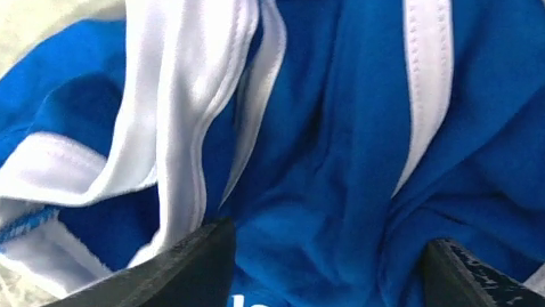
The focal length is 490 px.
To bring the tool in line with the underwear seen at (371, 85), nudge it right.
